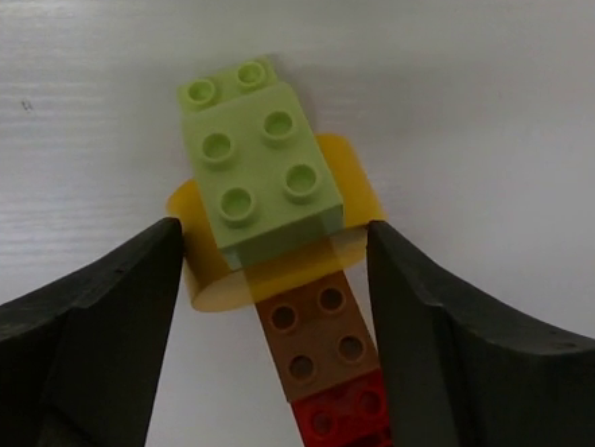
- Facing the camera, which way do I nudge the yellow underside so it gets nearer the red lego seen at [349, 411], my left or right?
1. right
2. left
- 2. left
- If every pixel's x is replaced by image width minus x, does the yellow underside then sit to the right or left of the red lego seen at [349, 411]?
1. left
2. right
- 2. right
